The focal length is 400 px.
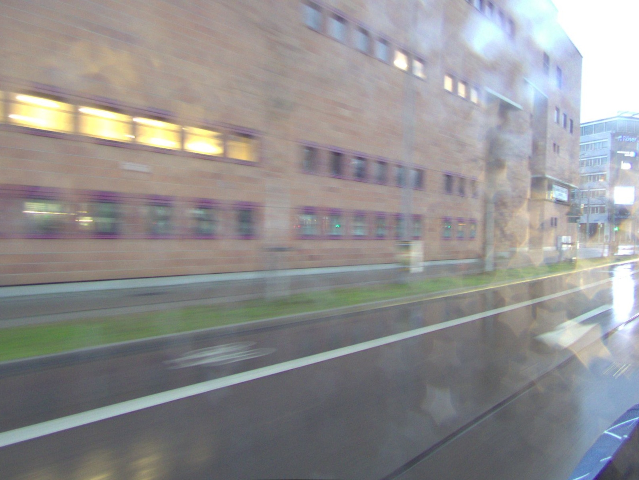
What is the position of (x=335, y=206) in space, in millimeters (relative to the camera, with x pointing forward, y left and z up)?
(13464, -538, 1086)

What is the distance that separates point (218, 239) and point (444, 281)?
275 inches

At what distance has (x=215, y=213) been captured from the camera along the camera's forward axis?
419 inches

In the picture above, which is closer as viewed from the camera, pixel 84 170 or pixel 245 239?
pixel 84 170

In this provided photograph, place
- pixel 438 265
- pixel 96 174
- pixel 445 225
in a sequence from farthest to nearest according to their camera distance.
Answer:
pixel 445 225
pixel 438 265
pixel 96 174

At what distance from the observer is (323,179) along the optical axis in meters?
13.0

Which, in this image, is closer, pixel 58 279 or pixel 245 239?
pixel 58 279

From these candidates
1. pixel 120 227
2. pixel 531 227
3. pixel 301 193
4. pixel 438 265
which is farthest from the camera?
pixel 531 227

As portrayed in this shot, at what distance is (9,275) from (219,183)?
4990 mm

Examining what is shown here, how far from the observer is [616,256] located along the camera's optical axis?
28744 millimetres

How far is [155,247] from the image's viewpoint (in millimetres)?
9371

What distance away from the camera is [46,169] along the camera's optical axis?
7.80m

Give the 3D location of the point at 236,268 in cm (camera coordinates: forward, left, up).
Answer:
(1091, 231, -76)

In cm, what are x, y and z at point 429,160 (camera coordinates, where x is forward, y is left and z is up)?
(1707, -467, 324)

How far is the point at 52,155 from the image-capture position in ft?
25.8

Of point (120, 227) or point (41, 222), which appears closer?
point (41, 222)

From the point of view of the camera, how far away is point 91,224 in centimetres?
862

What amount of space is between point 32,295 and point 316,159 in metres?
8.50

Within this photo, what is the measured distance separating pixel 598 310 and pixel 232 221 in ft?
28.6

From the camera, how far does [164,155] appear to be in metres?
9.42

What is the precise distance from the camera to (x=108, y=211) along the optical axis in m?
8.84

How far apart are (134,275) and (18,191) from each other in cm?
281

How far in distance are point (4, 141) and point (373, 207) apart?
11.0 metres
